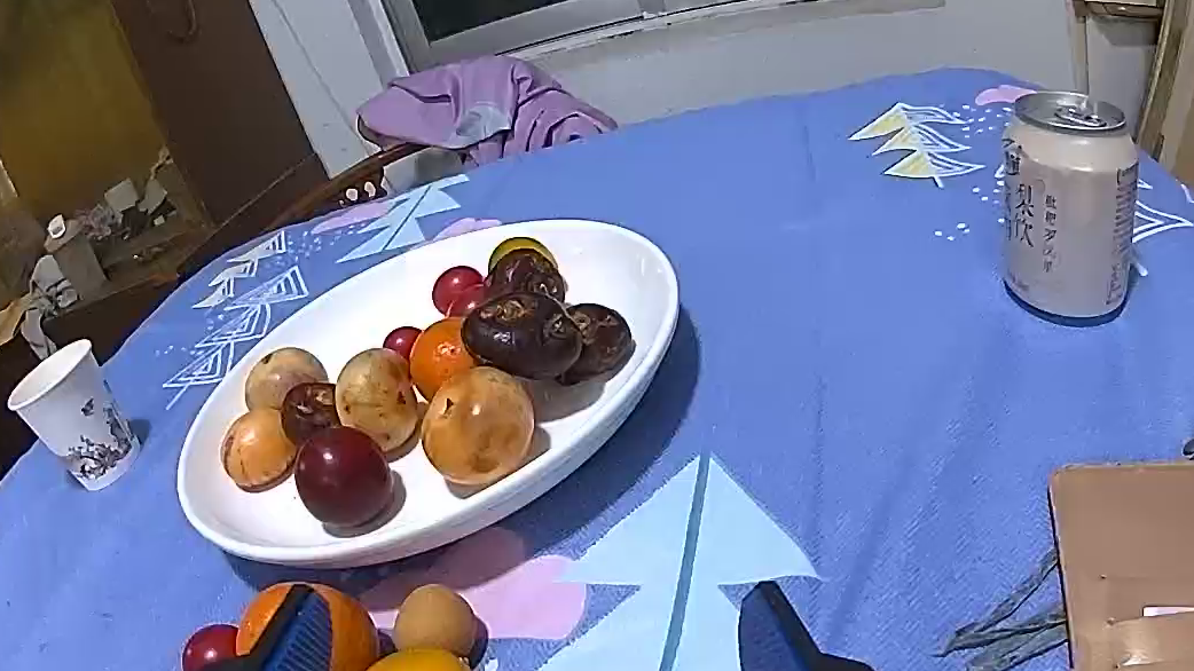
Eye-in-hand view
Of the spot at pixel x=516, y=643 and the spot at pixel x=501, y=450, the spot at pixel x=516, y=643 is lower.
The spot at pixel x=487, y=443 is 0.03 m above the table.
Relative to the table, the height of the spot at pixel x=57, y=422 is 0.05 m.
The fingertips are 0.08 m off the table.
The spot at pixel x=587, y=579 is 0.00 m above the table.
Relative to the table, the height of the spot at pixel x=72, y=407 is 0.06 m.
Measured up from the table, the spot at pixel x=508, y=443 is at 0.03 m.
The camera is 0.18 m above the table.
